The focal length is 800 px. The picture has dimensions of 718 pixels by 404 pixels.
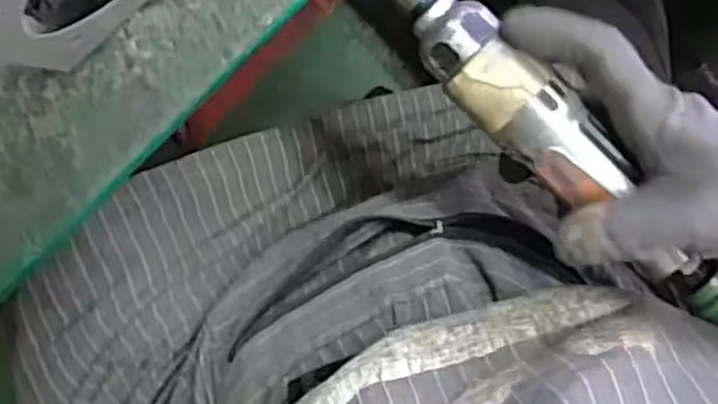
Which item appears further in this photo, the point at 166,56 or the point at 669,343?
the point at 166,56

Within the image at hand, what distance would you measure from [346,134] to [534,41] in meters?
0.256

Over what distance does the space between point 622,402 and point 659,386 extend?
2.2 centimetres

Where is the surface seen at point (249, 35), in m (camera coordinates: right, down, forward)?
(-0.048, -0.074, 0.354)

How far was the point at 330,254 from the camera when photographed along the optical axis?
46.4cm

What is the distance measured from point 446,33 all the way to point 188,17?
0.113 metres

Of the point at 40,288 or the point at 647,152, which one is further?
the point at 40,288

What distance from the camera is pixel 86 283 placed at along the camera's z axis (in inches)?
19.87

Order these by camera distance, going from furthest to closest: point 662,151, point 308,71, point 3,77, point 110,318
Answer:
point 308,71 > point 110,318 > point 3,77 > point 662,151

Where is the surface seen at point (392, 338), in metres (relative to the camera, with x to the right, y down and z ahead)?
(0.015, 0.058, 0.351)

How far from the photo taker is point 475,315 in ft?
1.163

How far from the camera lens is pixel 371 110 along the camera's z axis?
57.4 centimetres

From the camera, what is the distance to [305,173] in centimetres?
56.6

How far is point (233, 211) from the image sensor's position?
21.34 inches

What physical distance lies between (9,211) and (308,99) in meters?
0.623

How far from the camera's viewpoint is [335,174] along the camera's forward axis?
1.885ft

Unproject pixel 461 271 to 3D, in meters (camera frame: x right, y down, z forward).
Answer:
(0.055, 0.036, 0.429)

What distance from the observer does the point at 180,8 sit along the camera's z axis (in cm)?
35.0

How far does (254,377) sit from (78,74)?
17.3 centimetres

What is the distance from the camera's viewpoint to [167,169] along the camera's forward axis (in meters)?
0.526

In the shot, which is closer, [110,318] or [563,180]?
[563,180]

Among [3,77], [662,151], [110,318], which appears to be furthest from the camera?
[110,318]

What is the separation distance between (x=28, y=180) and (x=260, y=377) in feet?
0.487
